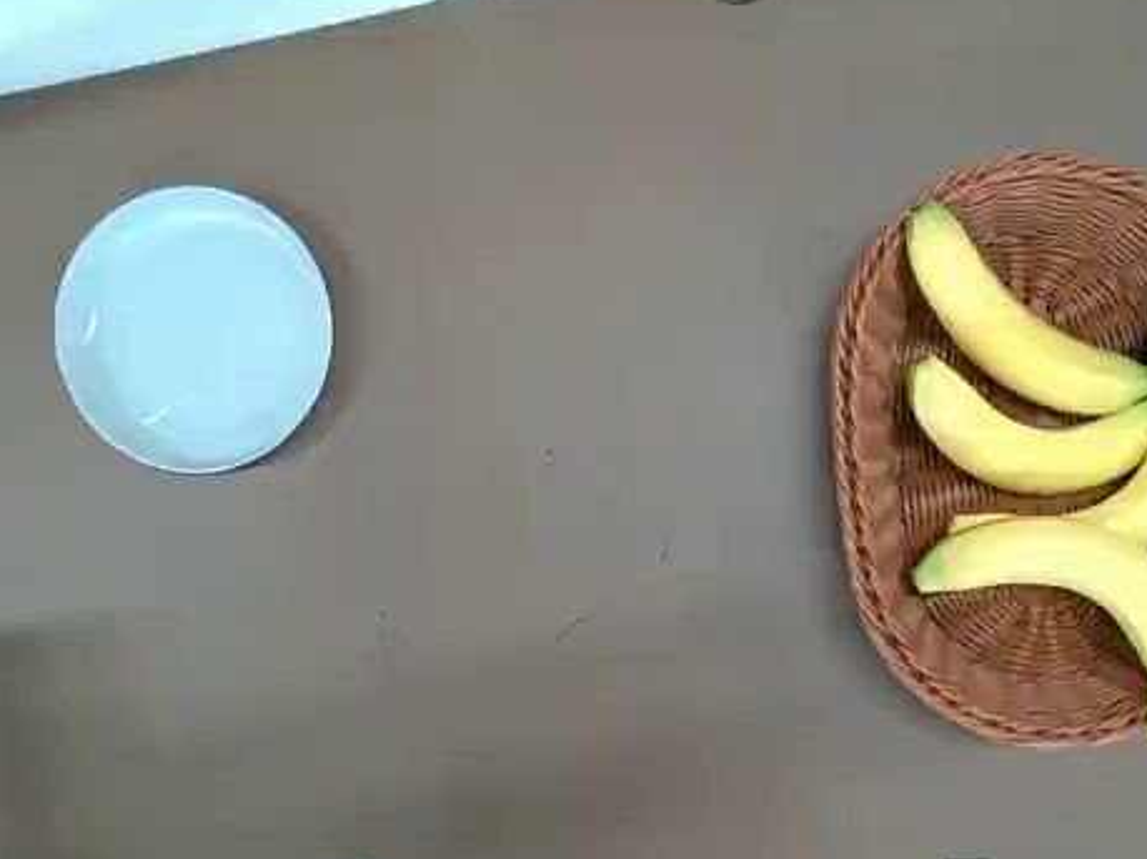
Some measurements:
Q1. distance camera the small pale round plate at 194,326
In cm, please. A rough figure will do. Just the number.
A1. 64

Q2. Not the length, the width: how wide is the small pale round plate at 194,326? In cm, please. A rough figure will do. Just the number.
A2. 19

